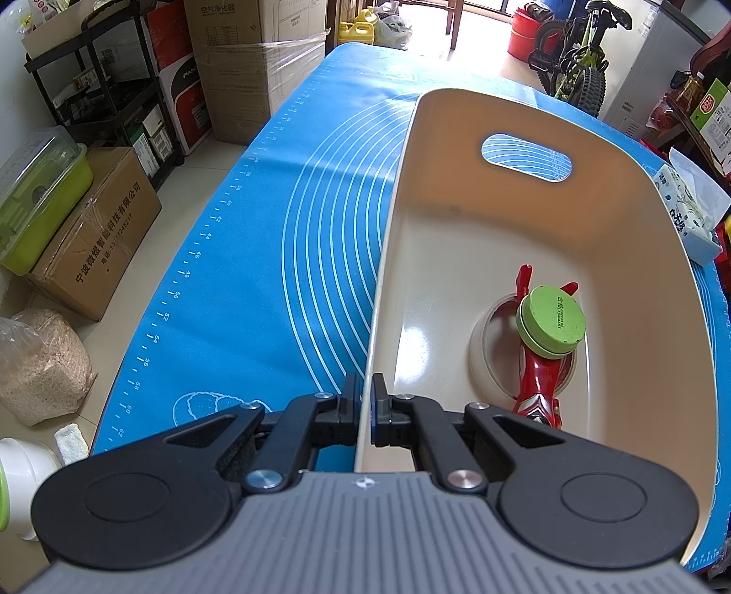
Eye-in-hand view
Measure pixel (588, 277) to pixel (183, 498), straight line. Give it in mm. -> 324
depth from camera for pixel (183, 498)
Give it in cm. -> 4.8
